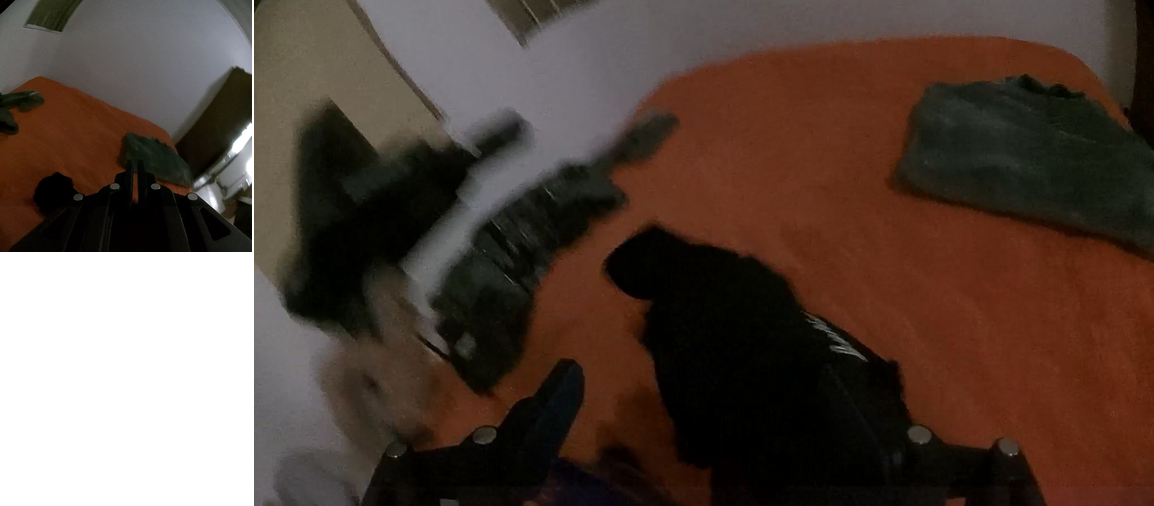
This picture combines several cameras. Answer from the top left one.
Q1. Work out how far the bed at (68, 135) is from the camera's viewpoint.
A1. roughly 56.5 centimetres

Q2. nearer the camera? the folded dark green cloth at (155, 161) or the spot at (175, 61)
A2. the folded dark green cloth at (155, 161)

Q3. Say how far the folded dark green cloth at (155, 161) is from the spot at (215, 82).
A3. roughly 136.4 centimetres

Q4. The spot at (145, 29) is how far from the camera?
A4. roughly 84.7 centimetres

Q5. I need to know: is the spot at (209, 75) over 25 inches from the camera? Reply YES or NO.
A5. YES

